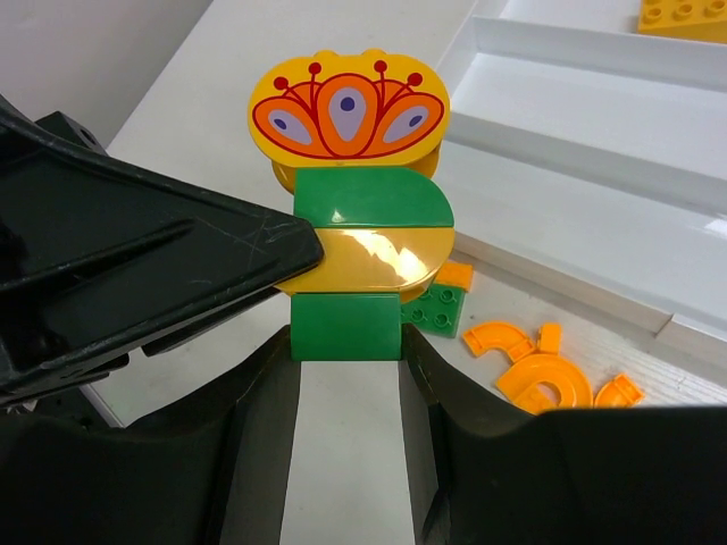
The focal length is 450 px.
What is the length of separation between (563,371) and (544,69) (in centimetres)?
21.7

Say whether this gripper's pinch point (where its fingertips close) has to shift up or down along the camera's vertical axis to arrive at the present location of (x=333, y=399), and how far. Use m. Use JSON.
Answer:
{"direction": "down", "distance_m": 0.064}

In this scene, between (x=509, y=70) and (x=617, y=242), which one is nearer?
(x=617, y=242)

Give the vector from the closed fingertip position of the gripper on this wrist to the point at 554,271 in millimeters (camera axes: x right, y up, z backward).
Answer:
(108, 21, -93)

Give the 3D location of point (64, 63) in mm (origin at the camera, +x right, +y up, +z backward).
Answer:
(-345, 243, -507)

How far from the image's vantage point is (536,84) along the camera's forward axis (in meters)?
0.321

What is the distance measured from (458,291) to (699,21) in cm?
22.0

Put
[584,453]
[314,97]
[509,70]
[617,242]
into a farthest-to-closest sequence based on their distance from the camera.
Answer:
1. [509,70]
2. [617,242]
3. [314,97]
4. [584,453]

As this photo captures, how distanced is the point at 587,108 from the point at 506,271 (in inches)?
4.97

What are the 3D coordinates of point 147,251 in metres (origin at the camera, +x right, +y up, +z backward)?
(-0.058, 0.006, -0.119)

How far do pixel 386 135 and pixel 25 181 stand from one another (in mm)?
99

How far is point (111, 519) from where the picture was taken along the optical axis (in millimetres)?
44

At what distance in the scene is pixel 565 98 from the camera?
30.9cm

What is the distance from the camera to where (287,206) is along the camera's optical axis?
37.7 centimetres

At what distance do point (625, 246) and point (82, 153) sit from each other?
270 millimetres

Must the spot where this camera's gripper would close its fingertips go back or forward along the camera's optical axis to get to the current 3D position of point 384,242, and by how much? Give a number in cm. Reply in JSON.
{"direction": "back", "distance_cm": 2.0}

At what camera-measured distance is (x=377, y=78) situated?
0.455 feet

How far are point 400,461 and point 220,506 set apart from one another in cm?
22.7

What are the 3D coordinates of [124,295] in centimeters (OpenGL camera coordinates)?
(-6.3, -0.5, -11.6)

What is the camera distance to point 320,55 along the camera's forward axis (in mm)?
143

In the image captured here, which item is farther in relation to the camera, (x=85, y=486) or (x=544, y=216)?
(x=544, y=216)

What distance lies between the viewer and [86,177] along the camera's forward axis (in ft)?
0.391

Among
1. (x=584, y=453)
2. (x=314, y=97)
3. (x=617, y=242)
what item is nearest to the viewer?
(x=584, y=453)

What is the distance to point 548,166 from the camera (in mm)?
298

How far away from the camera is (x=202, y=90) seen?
47.8cm

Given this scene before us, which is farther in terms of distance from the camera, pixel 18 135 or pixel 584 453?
pixel 18 135

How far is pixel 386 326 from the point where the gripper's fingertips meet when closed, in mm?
26
